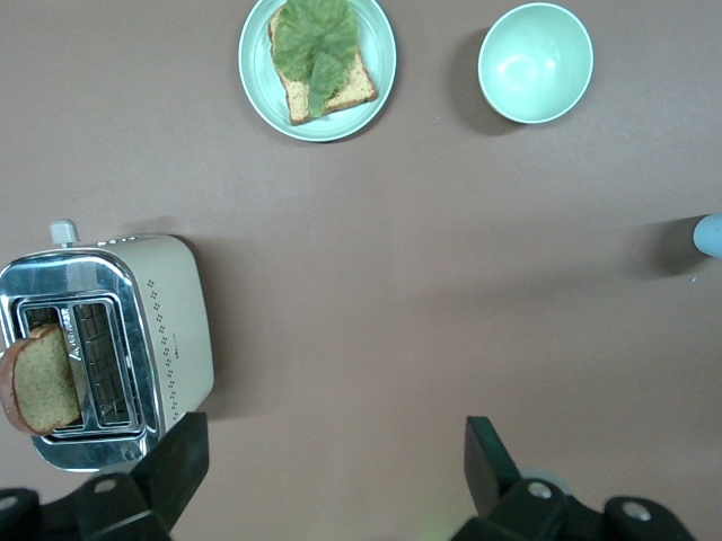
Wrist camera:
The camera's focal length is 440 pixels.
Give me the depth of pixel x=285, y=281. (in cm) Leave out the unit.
62.5
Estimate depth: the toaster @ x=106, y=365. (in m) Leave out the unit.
0.485
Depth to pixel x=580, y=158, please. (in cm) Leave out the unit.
58.5
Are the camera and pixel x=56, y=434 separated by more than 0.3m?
yes
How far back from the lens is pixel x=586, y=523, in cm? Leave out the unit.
10.0
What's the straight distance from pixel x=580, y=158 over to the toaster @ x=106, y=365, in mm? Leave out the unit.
642
